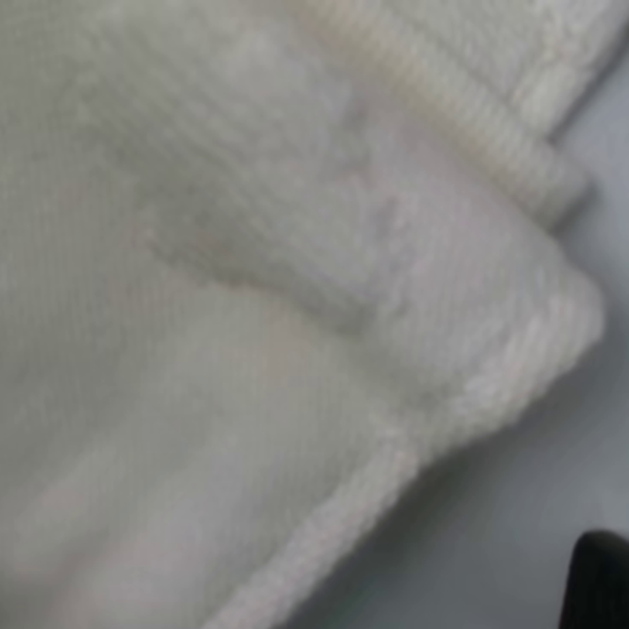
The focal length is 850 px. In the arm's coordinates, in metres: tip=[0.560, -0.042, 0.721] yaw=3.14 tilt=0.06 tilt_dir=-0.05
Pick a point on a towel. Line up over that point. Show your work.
Towel: pixel (101, 437)
Going straight down, the gripper lands at: (228, 564)
Offset right in the image ≈ -0.016 m
Offset up in the image ≈ 0.024 m
Image right, in the arm's axes = (cos(yaw), sin(yaw)) = (cos(3.14), sin(3.14)) = (-1.000, 0.002)
Image up, in the arm's axes = (-sin(yaw), cos(yaw)) = (-0.002, -1.000)
Move = offset right · image right + offset up · image up = -0.016 · (-1.000, 0.002) + 0.024 · (-0.002, -1.000) = (0.016, -0.024) m
Goal = tip + move = (0.560, -0.042) + (0.016, -0.024) = (0.576, -0.066) m
Length of the move = √(0.016² + (-0.024)²) = 0.029 m
Already lined up (within 0.02 m)? 0.029 ≥ 0.02, so no
